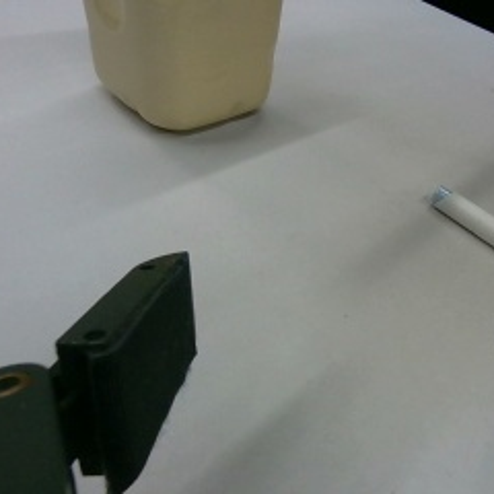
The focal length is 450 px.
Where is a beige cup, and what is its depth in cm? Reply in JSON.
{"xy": [182, 50], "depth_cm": 20.8}
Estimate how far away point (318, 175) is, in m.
0.25
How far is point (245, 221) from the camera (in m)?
0.21
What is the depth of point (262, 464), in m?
0.13
